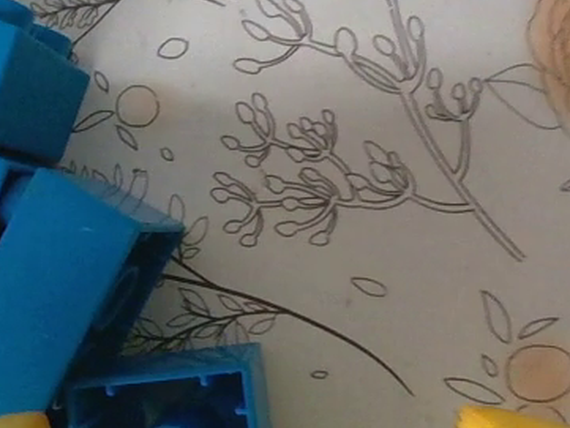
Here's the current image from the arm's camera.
From the camera, how far is point x=452, y=326?
(A) 0.120 m
(B) 0.367 m
(C) 0.253 m
(D) 0.174 m
(A)
How far away from the viewer does point x=253, y=229 sit?
(A) 0.123 m
(B) 0.083 m
(A)
Quick one: depth of point x=520, y=307?
(A) 0.119 m
(B) 0.333 m
(C) 0.199 m
(D) 0.071 m
(A)
